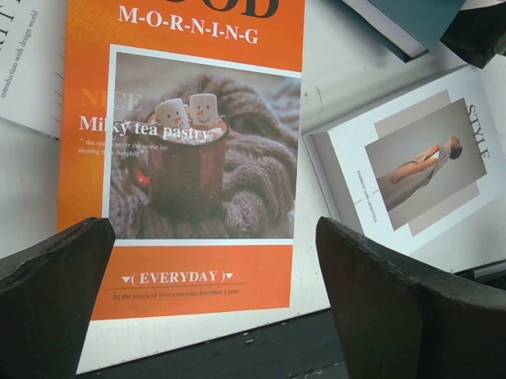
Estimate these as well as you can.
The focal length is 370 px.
### Looking through the wrist camera, on which side of the gripper would you not find the teal book at pixel [408, 6]: left or right?
Left

### To approach the teal book at pixel [408, 6] from its side facing away from the gripper, should you come in from the left or right, in the camera's view?
Right

